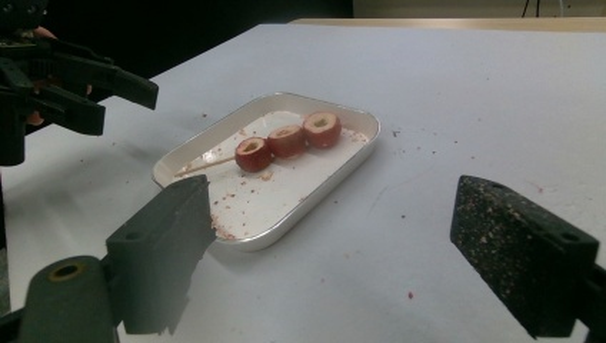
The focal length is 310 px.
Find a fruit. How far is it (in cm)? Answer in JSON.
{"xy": [286, 142], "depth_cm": 23.7}
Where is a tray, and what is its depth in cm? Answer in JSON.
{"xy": [262, 200], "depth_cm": 21.8}
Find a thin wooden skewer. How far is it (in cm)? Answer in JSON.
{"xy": [217, 162], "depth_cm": 27.1}
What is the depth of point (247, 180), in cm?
23.9
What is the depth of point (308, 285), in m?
0.16
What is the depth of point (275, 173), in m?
0.24
